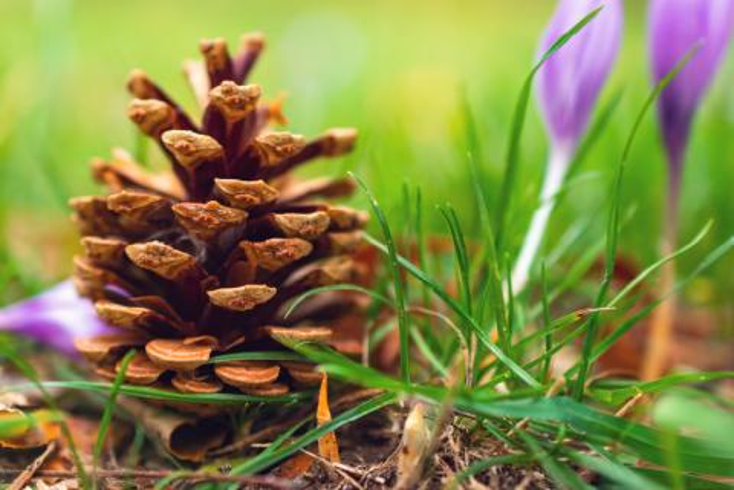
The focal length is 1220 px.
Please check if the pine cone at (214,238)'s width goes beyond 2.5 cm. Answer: yes
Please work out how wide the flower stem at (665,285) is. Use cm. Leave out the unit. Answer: 0.3
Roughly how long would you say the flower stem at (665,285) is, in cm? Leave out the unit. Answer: 5.2
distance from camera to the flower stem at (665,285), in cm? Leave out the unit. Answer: 30.7
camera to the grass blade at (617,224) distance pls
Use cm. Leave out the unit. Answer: 24.4
